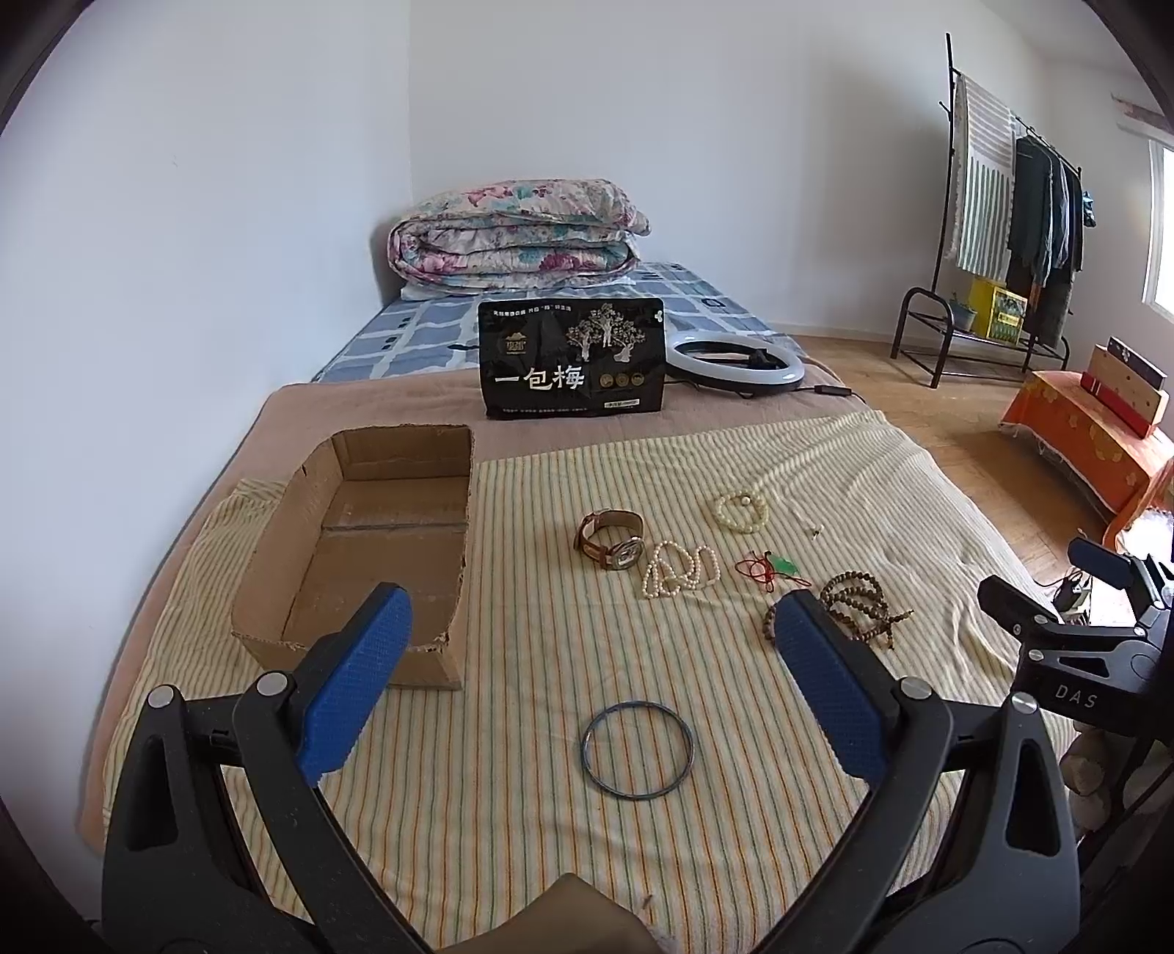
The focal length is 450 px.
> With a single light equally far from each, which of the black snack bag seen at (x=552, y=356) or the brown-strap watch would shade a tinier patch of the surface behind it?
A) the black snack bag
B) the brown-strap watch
B) the brown-strap watch
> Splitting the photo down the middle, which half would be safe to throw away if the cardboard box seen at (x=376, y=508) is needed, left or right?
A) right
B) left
A) right
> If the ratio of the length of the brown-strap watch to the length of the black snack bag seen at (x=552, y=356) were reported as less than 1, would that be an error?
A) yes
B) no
B) no
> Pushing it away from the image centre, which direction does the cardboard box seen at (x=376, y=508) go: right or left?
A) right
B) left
B) left
